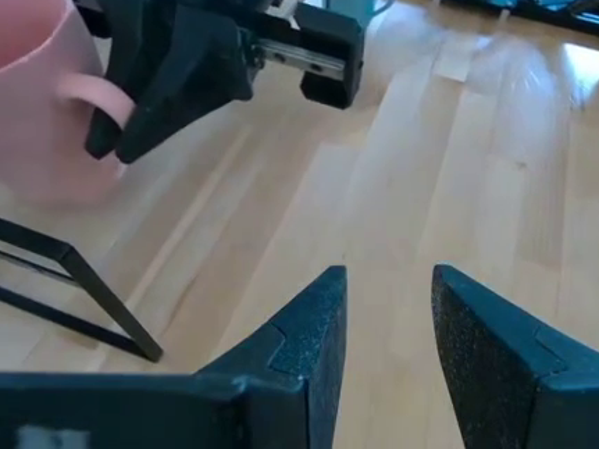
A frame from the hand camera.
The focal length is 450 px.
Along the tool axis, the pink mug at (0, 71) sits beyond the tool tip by 8.3cm.
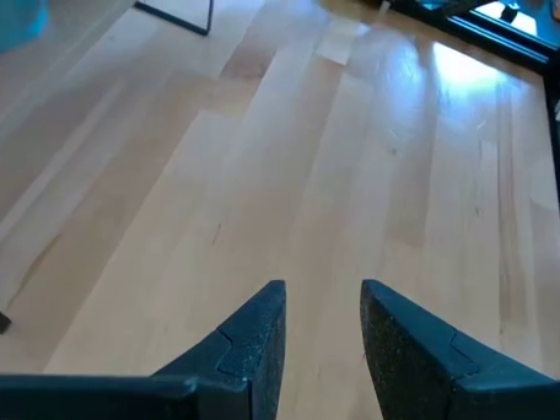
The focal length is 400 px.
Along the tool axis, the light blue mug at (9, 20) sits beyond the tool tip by 14.8cm.
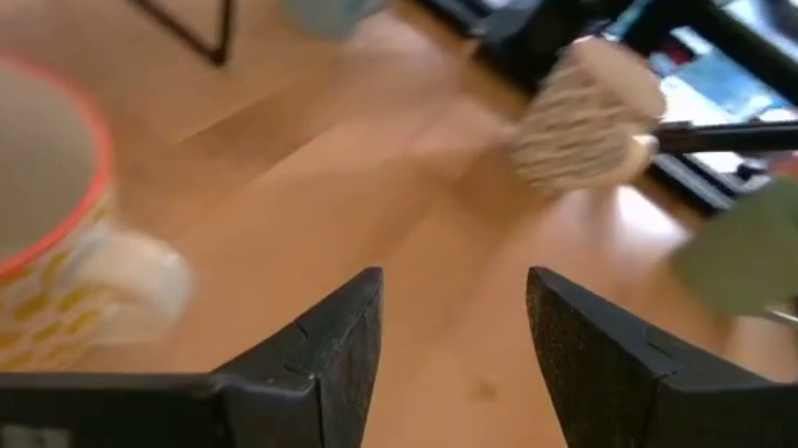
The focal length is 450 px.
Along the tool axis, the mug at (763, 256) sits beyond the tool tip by 19.5cm.
